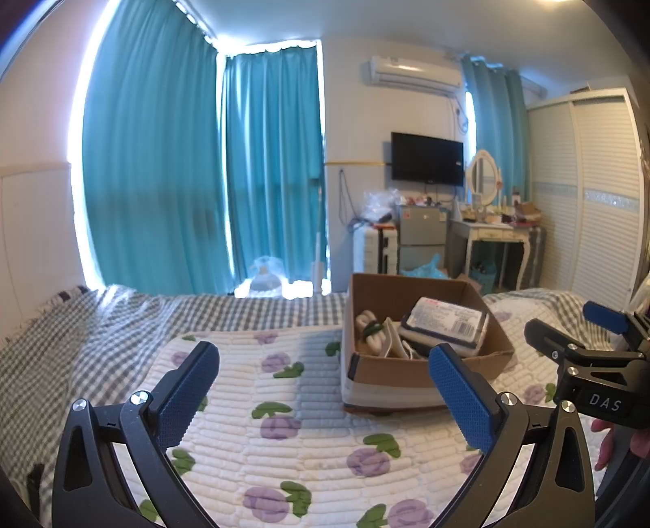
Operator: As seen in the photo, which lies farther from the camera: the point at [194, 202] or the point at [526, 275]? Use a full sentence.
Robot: Given the point at [194, 202] and the point at [526, 275], the farther one from the lens is the point at [526, 275].
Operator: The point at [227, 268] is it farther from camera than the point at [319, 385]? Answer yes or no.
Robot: Yes.
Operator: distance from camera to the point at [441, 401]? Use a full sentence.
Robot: The point at [441, 401] is at a depth of 0.9 ft.
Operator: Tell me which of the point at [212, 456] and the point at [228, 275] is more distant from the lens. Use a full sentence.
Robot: Of the point at [212, 456] and the point at [228, 275], the more remote from the camera is the point at [228, 275].
